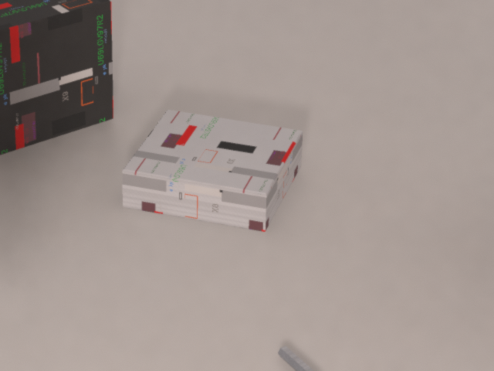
Q: Could you estimate how far the box at (213, 170) is from the camera in metres? Answer in a sentence.
A: It's about 0.906 metres away.
Q: Work out how far the surface at (144, 142) is from the camera's viewpoint. Report lengths in metres. Tell me briefly.
A: 0.932 metres, roughly.
Q: Tell me the depth offset from the surface at (62, 276) to the surface at (315, 91). Report lengths in metres. Tell me briefly.
A: Something like 0.193 metres.
Q: distance from camera to the surface at (120, 27) in metres? Answer in a sentence.
A: It's about 1.126 metres away.
Q: What's the distance to the surface at (151, 153) from the camera position in metres? Tell me briefly.
A: Around 0.921 metres.
Q: the depth at the surface at (52, 72) in metres? Answer in a sentence.
A: The depth is 0.964 metres.
Q: Quick one: depth of the surface at (397, 218) in metres? Tell me briefly.
A: Roughly 0.914 metres from the viewpoint.
